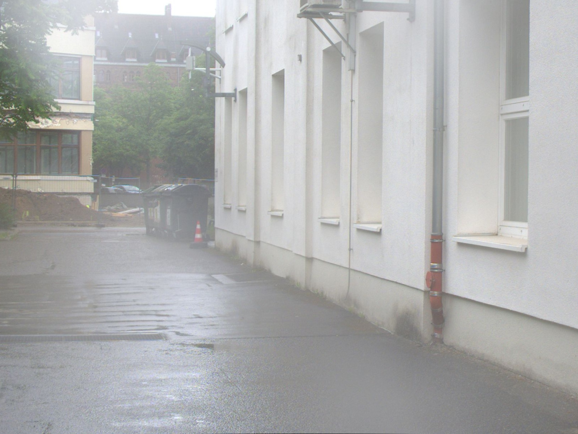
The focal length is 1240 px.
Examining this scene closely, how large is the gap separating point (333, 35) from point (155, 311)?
426 cm

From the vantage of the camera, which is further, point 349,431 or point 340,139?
point 340,139

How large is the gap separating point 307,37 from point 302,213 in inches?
103

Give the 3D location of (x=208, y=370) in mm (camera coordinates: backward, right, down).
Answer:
(-10725, -693, 1320)

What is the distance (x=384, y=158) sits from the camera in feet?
48.2

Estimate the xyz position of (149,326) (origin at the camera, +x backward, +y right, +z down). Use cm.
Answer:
(-1400, -158, 123)

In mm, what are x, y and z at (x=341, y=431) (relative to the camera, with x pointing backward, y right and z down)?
(-7947, 337, 1366)

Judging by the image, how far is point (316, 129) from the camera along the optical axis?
56.4ft

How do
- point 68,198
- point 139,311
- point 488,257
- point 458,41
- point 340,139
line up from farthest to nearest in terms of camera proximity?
point 68,198
point 340,139
point 139,311
point 458,41
point 488,257

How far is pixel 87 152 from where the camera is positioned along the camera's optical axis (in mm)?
69987

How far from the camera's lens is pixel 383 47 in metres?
14.6

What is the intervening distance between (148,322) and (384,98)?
3806 millimetres

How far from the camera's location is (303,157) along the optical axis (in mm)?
18407

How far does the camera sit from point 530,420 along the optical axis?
849 cm

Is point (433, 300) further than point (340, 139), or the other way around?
point (340, 139)

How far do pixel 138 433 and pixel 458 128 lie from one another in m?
5.10

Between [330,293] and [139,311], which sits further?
[330,293]

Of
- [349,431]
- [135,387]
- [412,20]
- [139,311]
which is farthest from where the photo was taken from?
[139,311]

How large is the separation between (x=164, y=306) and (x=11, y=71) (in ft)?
70.3

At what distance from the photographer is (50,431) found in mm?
7758

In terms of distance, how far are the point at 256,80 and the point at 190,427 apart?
15.8 metres

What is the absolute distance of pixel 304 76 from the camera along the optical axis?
18415 mm

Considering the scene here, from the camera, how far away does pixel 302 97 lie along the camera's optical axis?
61.1 feet
